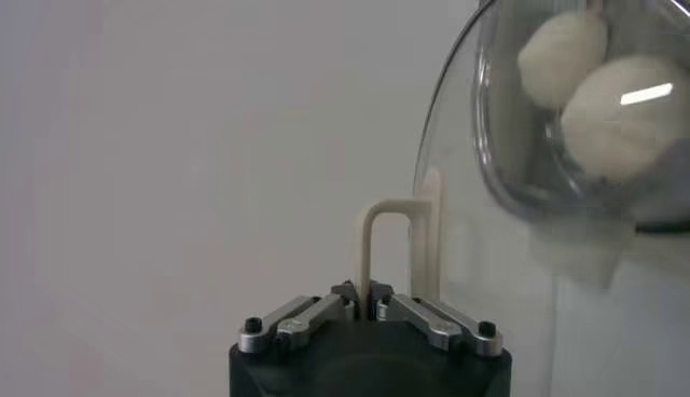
Q: quick q: pixel (321, 222) under 30 inches from the cam?
A: yes
Q: Depth to pixel (371, 191), please. [inches]
A: Maybe 21.5 inches.
Q: Please determine how far apart pixel (416, 65) and pixel (271, 35) are. [inches]
A: Looks like 9.0 inches.
Q: How far from the camera would you say pixel (350, 139) is (inches)?
A: That's 21.5 inches.
Q: Need depth of pixel (288, 62) from the camera. [inches]
A: Somewhere near 21.5 inches.
Q: Need depth of pixel (271, 35) from the camera. [inches]
A: It's about 21.5 inches away.
Q: How far does pixel (378, 190) lie from the point of view of this shot (inches)?
A: It's about 21.7 inches away.
